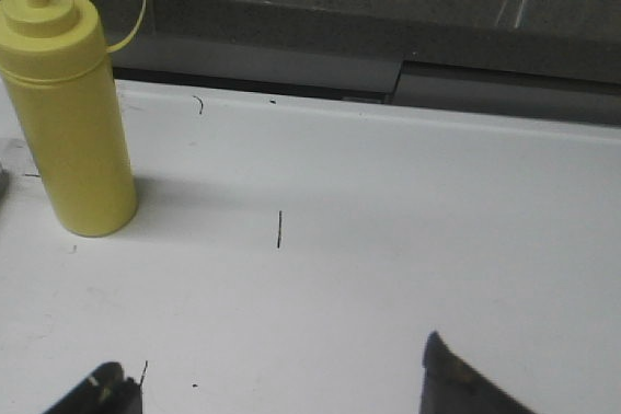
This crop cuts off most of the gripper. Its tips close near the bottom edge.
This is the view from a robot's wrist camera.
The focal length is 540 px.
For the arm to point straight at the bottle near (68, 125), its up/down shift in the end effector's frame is 1 in up.
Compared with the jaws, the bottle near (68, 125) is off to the left.
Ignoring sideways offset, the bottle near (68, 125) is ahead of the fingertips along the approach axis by 9 in.
